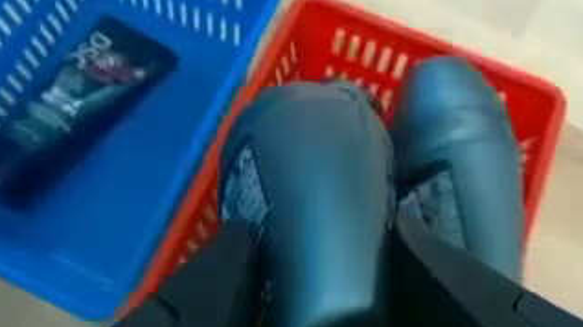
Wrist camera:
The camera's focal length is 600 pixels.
Q: distance between the spot at pixel (326, 48) and the red basket at (525, 114)? Reply in plain English.
Answer:
Somewhere around 82 millimetres.
Distance from the spot at pixel (263, 153) to the grey oval bottle at (313, 190)? Reply in plain English.
Answer:
Straight line: 14 millimetres.
depth check: the grey oval bottle at (313, 190) beyond the red basket at (525, 114)?
Answer:
No.
The spot at pixel (418, 72) — depth? Reply in plain English.
Answer:
That's 219 millimetres.
How far from the camera would you say the spot at pixel (124, 173) is? Reply in plain English.
Answer:
265 millimetres, roughly.
What distance is the spot at pixel (571, 68) from the camera at? Reply in plain English.
Answer:
It's about 293 millimetres away.
which is nearer, the spot at pixel (427, 140) or the spot at pixel (326, 48)
Reply in plain English.
Answer:
The spot at pixel (427, 140), by the look of it.
Which one is closer up, the spot at pixel (263, 153) or the spot at pixel (35, 153)? Reply in plain English.
Answer:
The spot at pixel (263, 153).
